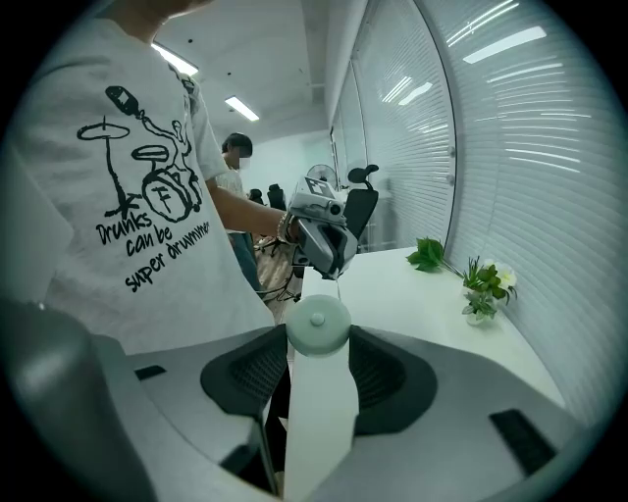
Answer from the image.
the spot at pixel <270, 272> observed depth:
222.2 cm
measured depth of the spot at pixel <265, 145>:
362.9 cm
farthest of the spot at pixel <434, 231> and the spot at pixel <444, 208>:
The spot at pixel <434, 231>
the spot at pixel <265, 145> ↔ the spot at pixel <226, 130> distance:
128.7 cm
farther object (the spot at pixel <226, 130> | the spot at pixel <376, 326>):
The spot at pixel <226, 130>
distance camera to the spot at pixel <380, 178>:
119.6 cm
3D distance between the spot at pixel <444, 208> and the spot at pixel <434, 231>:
14.1 cm
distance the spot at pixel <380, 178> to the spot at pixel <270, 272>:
189.6 cm
